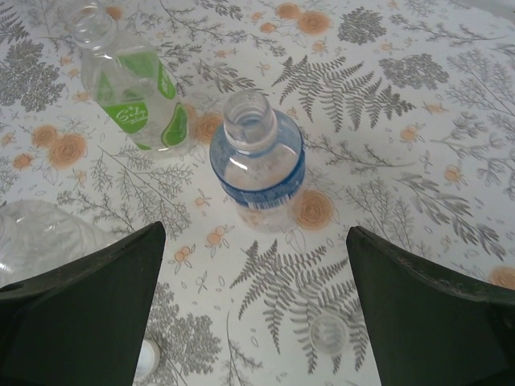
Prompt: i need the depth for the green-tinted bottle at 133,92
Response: 25.3 cm

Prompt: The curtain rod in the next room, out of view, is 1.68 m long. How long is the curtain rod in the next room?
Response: The curtain rod is 1.68 m long.

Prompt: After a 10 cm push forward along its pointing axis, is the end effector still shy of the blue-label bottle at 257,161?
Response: nope

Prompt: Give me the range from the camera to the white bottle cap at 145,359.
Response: 26.8 cm

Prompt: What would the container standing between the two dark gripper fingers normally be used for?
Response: Holding drinks

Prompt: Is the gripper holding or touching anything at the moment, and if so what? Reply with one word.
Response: Nothing

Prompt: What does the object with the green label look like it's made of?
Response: It looks like it's made of clear plastic.

